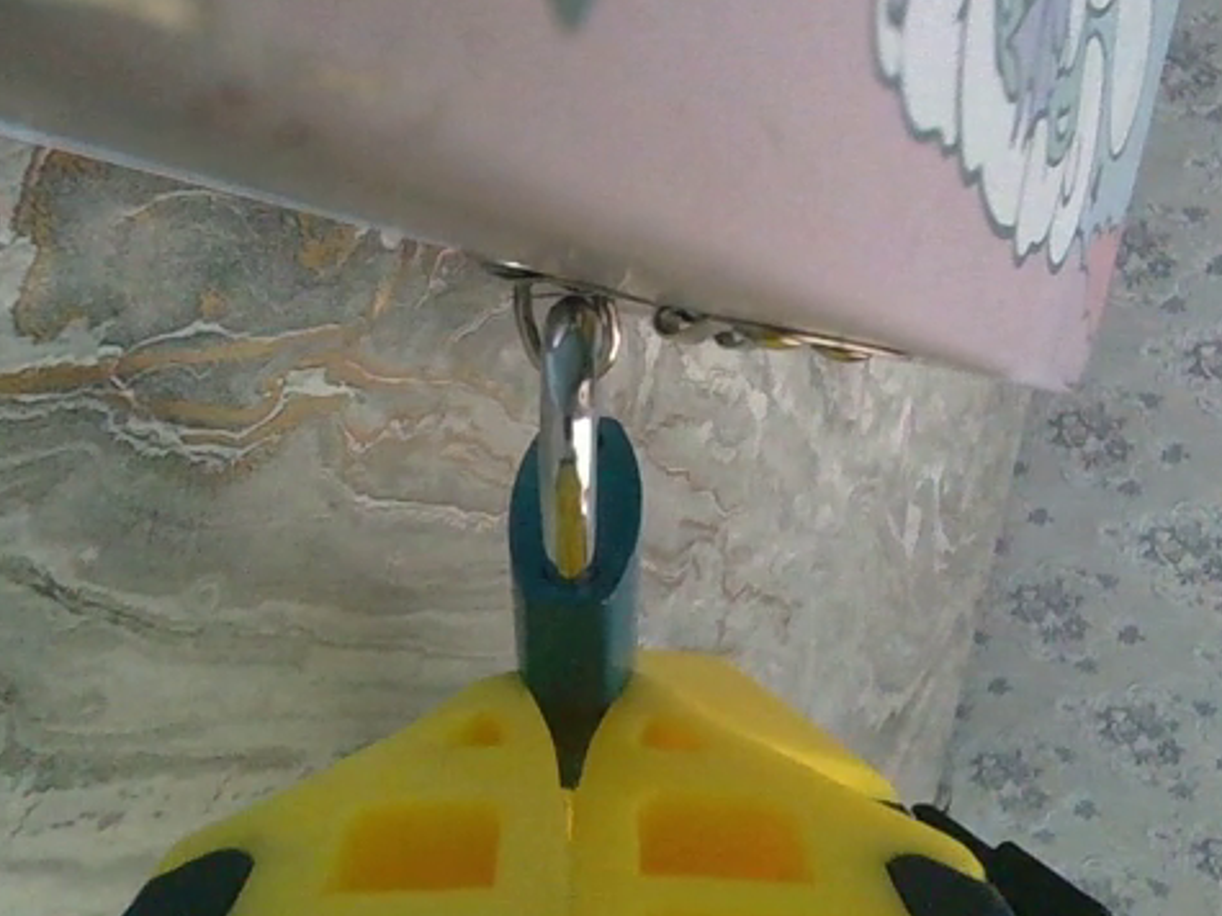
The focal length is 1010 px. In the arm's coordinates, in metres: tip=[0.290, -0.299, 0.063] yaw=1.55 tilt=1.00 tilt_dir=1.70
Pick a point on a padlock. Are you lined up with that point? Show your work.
Padlock: at (572, 580)
Going straight down, the gripper lands at: (225, 600)
Gap right in the image: about -0.004 m
Gap up in the image: about 0.021 m
Image right, in the arm's axes = (cos(yaw), sin(yaw)) = (cos(1.55), sin(1.55)) = (0.021, 1.000)
Image up, in the arm's axes = (-sin(yaw), cos(yaw)) = (-1.000, 0.021)
Move = gap right * image right + gap up * image up = -0.004 * (0.021, 1.000) + 0.021 * (-1.000, 0.021) = (-0.021, -0.004) m
Target = tip + move = (0.290, -0.299) + (-0.021, -0.004) = (0.269, -0.303) m
Length of the move = sqrt((-0.021)^2 + (-0.004)^2) = 0.021 m
Lined up (within 0.02 m)? 0.021 >= 0.02, so no
